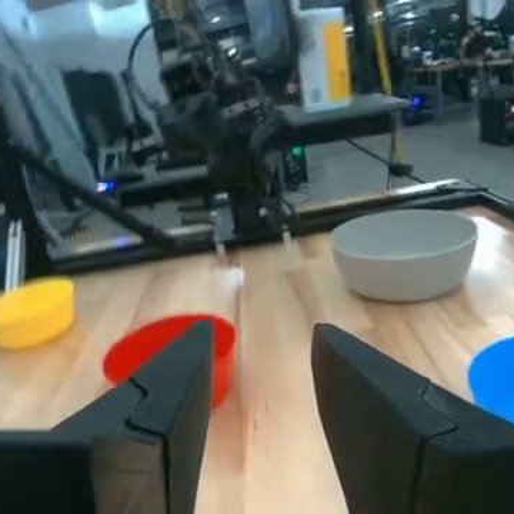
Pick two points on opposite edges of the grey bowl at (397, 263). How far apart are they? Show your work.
Physical size ≈ 13.9 cm
Opposite edges: (334, 256), (471, 256)
Apparent size = 471 - 334 = 137 px
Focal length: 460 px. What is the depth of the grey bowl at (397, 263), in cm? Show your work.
Depth = focal length * physical size / apparent size = 460 * 13.9 / 137 = 46.7 cm
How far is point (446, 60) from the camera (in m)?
4.75
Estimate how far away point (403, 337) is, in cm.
43.4
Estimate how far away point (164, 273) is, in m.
0.72
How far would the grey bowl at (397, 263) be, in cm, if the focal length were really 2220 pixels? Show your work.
Depth = focal length * physical size / apparent size = 2220 * 13.9 / 137 = 225.2 cm
